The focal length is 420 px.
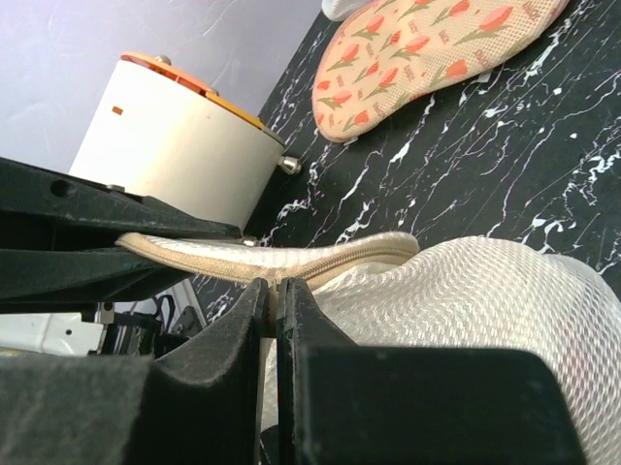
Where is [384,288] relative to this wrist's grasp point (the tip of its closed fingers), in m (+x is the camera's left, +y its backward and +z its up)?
(-0.046, -0.042, -0.006)

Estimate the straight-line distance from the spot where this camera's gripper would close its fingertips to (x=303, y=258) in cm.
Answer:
2.2

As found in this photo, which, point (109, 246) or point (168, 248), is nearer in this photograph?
point (168, 248)

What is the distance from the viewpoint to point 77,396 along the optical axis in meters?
0.031

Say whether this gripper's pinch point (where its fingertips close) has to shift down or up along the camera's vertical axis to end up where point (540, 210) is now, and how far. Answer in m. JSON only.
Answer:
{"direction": "up", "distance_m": 0.035}

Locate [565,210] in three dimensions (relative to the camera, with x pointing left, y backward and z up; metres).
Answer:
(-0.188, -0.313, 0.016)

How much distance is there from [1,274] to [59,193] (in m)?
0.041

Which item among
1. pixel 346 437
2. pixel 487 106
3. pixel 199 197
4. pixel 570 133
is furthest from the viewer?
pixel 199 197

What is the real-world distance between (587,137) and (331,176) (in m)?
0.283

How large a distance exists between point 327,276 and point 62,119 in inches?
26.78

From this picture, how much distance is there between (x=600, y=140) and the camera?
1.029 ft

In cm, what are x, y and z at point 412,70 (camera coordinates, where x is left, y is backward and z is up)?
(-10.8, -44.7, 17.2)

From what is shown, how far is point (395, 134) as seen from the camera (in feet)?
1.573

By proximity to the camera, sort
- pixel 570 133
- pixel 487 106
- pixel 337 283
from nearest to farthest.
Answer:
pixel 337 283 → pixel 570 133 → pixel 487 106

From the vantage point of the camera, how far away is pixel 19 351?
46.5 centimetres

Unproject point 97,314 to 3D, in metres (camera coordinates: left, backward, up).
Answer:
(0.115, -0.223, -0.044)

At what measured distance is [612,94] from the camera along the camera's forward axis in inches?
12.58

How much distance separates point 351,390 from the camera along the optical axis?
3.2 centimetres

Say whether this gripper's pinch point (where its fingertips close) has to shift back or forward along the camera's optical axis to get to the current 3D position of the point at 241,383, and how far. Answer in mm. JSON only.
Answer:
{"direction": "back", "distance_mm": 75}

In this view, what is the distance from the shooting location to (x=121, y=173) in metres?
0.463

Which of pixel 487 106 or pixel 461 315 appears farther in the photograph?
pixel 487 106

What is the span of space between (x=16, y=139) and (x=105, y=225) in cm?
61.7

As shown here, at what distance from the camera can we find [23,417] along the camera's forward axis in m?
0.030

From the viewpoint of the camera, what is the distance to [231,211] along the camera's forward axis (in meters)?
0.538

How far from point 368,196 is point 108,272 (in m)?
0.335

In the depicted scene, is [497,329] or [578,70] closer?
[497,329]

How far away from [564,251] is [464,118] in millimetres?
170
